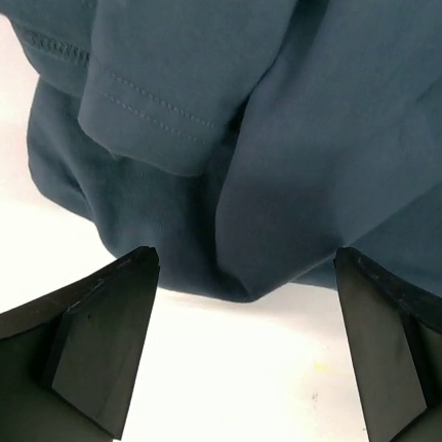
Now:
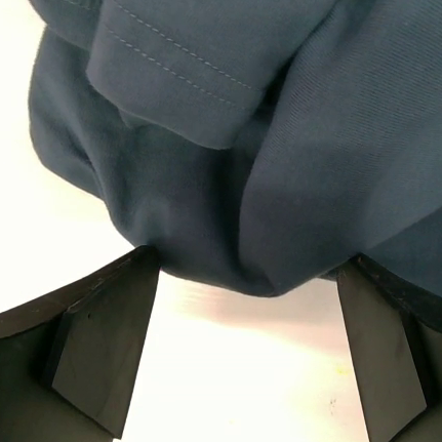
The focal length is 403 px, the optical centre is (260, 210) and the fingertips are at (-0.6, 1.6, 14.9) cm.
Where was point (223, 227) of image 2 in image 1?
[202, 242]
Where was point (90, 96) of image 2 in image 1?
[80, 133]
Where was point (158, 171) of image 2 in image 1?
[142, 195]
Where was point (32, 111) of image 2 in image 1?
[30, 147]
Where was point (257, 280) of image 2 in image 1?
[234, 288]
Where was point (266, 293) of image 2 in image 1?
[242, 299]
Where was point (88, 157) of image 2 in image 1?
[79, 185]
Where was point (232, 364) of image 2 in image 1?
[222, 362]
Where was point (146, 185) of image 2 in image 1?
[131, 208]
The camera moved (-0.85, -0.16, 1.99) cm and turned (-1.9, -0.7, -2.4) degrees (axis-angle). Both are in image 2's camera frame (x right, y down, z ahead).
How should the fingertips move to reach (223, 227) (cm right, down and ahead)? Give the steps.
In image 1: (202, 242)
Lens distortion: small
With the camera's turn undone = (202, 242) rotated by (1.9, 0.7, 2.4) degrees = (206, 226)
Parallax in x = 206 − 223 = -17 px
Pixels from centre = 206 − 260 = -54 px
Depth = (focal length × move right − pixels from centre × move ahead) ÷ parallax = (403 × (-0.85) − (-54) × 1.99) ÷ (-17) = (-342.55 − (-107.46)) ÷ (-17) = -235.09 ÷ (-17) = 13.8 cm
Right of the camera = (x − centre x) × depth ÷ focal length = (223 − 260) × 13.8 ÷ 403 = -1.3 cm
Down from the camera = (y − centre y) × depth ÷ focal length = (227 − 210) × 13.8 ÷ 403 = 0.6 cm
From the fingertips = (right, down, depth) − fingertips = (-1.3, 0.6, 13.8) − (-0.6, 1.6, 14.9) = (-0.7, -1.0, -1.1) cm
Is that point where the fingertips would close? maybe
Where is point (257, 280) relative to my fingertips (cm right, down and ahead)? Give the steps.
In image 1: (234, 288)
Lens distortion: small
With the camera's turn undone = (234, 288) rotated by (1.9, 0.7, 2.4) degrees = (236, 273)
Parallax in x = 236 − 257 = -21 px
Pixels from centre = 236 − 260 = -24 px
Depth = (focal length × move right − pixels from centre × move ahead) ÷ parallax = (403 × (-0.85) − (-24) × 1.99) ÷ (-21) = (-342.55 − (-47.76)) ÷ (-21) = -294.79 ÷ (-21) = 14.0 cm
Right of the camera = (x − centre x) × depth ÷ focal length = (257 − 260) × 14.0 ÷ 403 = -0.1 cm
Down from the camera = (y − centre y) × depth ÷ focal length = (280 − 210) × 14.0 ÷ 403 = 2.4 cm
From the fingertips = (right, down, depth) − fingertips = (-0.1, 2.4, 14.0) − (-0.6, 1.6, 14.9) = (0.5, 0.8, -0.9) cm
Is that point where the fingertips would close? yes
